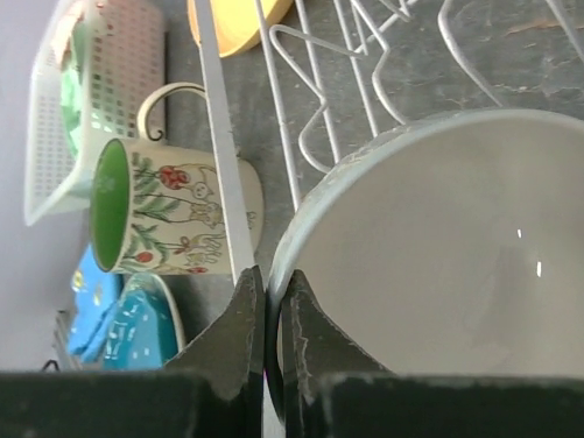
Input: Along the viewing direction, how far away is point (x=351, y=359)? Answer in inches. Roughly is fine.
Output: around 3 in
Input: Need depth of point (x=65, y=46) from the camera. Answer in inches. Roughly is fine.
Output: around 26 in
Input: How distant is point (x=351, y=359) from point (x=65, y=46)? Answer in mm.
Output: around 705 mm
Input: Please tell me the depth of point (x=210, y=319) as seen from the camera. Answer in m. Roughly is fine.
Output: around 0.47 m
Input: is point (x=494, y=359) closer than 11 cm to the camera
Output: nope
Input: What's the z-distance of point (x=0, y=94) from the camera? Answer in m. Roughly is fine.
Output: around 0.83 m
